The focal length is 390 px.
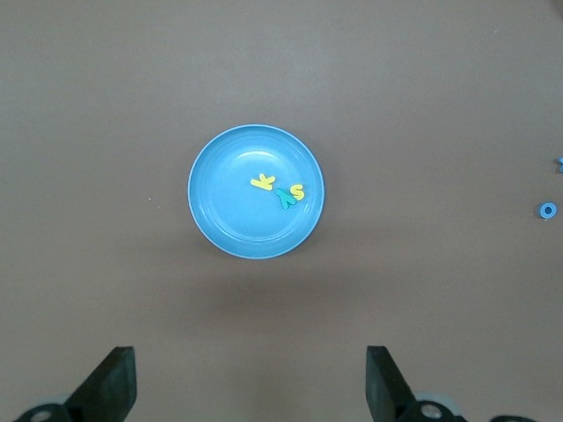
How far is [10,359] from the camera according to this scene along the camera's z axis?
63.2 cm

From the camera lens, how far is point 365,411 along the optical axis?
65.4 centimetres

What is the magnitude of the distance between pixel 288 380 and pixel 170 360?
19.6 cm

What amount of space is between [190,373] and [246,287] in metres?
0.175

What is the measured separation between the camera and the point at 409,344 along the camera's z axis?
24.98 inches

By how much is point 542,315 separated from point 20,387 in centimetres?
85.9

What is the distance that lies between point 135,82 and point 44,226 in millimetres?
263

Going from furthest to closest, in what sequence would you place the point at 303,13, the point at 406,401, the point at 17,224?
the point at 17,224 → the point at 303,13 → the point at 406,401

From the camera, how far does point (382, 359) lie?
13.5cm

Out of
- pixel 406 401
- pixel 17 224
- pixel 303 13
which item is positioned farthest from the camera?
pixel 17 224

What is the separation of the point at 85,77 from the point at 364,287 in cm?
52.3

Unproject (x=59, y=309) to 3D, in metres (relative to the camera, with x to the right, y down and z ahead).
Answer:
(-0.355, 0.158, 0.618)

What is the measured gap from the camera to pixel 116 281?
61.1cm

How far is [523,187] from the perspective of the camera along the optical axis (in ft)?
1.946

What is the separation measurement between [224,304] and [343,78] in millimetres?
388

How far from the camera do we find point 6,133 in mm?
570

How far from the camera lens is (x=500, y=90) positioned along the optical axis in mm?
568

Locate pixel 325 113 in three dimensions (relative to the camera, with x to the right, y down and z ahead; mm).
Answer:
(65, -142, 571)

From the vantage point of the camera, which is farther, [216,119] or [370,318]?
[370,318]

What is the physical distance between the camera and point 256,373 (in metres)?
0.640

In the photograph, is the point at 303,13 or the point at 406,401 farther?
the point at 303,13

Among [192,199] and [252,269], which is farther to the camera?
[252,269]

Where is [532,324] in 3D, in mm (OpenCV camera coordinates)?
(403, 183, 631)
